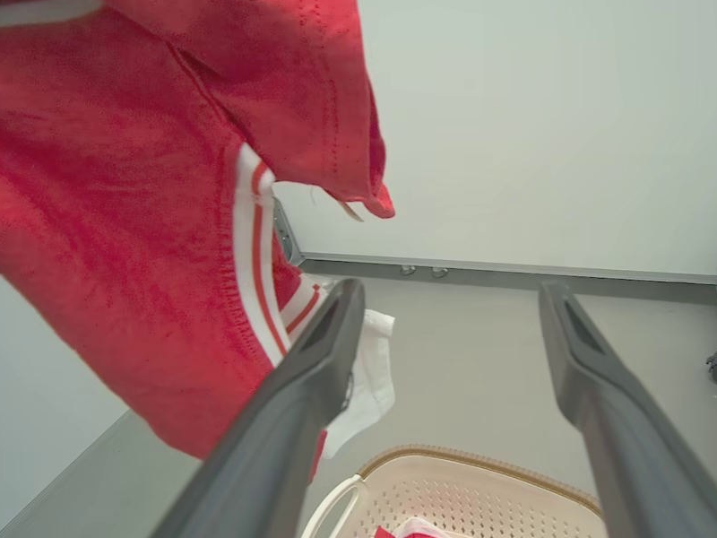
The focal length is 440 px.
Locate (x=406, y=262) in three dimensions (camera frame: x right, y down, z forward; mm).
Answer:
(112, -16, 1005)

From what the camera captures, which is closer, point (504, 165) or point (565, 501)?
point (565, 501)

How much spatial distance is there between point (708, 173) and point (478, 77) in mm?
398

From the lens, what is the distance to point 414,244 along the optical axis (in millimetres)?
966

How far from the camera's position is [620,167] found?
65.8 centimetres

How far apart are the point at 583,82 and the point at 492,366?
49.5cm

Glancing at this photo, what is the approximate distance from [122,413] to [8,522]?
19.5 cm

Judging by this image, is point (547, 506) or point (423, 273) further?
point (423, 273)

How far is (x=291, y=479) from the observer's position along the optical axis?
2.82 inches

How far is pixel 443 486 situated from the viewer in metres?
0.509

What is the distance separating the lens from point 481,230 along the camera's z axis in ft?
2.818

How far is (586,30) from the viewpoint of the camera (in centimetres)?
58.3

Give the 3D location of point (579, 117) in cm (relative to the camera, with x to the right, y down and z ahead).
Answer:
(35.3, -24.5, 65.0)

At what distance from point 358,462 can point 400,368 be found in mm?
193

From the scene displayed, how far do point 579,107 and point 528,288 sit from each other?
0.400 meters

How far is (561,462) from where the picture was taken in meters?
0.584

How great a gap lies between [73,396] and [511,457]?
672 mm

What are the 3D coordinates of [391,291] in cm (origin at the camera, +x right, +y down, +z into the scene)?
(8.0, 5.4, 104.4)

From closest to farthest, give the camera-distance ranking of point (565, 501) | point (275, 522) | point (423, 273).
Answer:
1. point (275, 522)
2. point (565, 501)
3. point (423, 273)

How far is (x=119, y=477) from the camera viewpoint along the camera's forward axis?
0.830 metres

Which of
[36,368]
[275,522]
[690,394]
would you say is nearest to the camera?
[275,522]

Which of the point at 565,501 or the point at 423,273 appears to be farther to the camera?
the point at 423,273

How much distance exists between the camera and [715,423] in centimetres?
54.5
